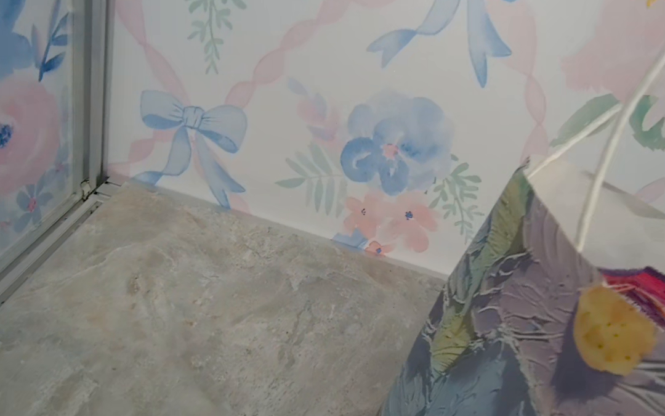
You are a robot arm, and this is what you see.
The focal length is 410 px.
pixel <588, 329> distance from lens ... 138 millimetres.
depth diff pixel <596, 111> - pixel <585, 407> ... 419 millimetres.
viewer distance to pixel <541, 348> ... 164 millimetres.
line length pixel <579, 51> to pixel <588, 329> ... 492 millimetres.
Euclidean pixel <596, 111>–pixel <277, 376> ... 508 millimetres.
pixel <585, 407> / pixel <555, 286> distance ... 41 millimetres.
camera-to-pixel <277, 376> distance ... 384 millimetres.
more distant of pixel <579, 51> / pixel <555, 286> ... Pixel <579, 51>.
